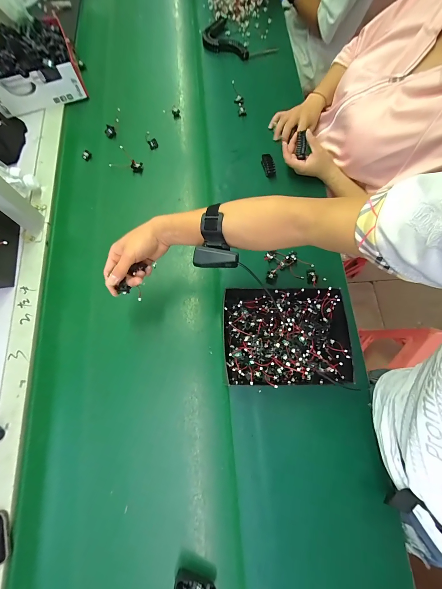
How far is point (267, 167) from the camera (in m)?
0.672
